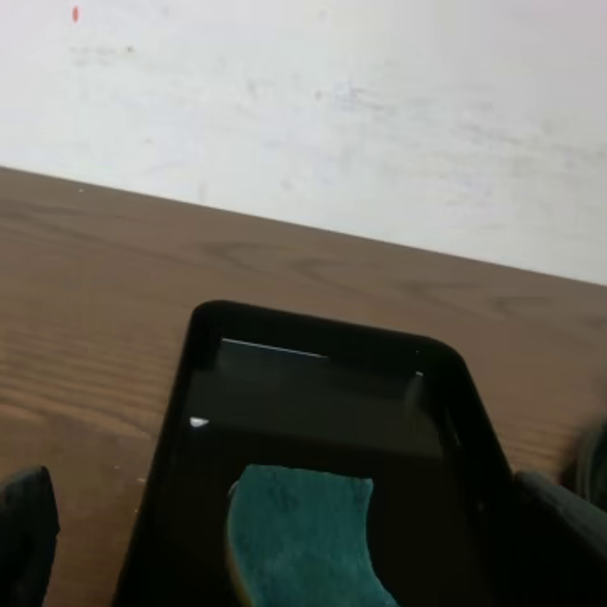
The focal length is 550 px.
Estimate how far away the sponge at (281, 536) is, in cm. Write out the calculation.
Physical size ~ 6.5 cm
Edges: (226, 536), (365, 536)
Apparent size = 365 - 226 = 139 px
Depth = focal length * physical size / apparent size = 550 * 6.5 / 139 = 25.7 cm
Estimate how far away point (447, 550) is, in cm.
28.2
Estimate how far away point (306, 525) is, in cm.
25.4
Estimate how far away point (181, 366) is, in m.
0.325
